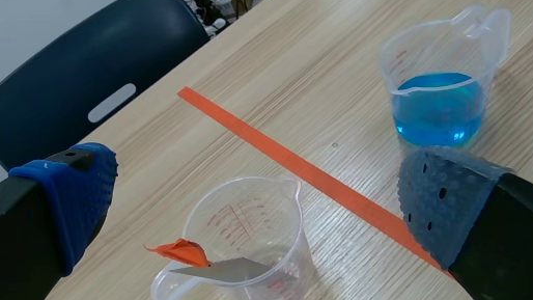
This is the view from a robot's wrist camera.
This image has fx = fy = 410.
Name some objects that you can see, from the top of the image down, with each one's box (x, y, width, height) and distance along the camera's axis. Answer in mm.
1. clear plastic measuring cup: [378, 5, 133, 141], 396 mm
2. blue liquid: [392, 73, 93, 73], 337 mm
3. orange tape strip: [178, 87, 262, 182], 351 mm

